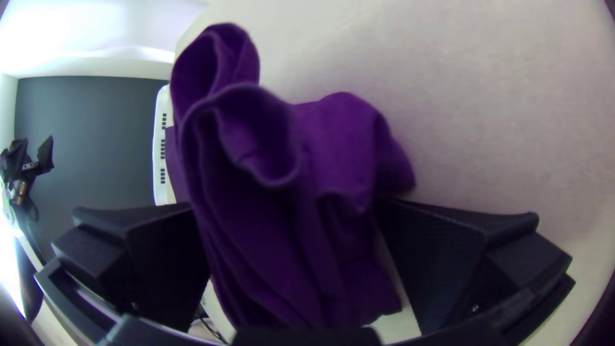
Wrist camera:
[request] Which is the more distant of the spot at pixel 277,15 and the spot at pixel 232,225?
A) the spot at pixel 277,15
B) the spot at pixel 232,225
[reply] A) the spot at pixel 277,15
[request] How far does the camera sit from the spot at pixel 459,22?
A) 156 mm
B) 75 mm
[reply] B) 75 mm
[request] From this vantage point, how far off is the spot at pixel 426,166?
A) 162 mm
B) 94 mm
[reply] B) 94 mm
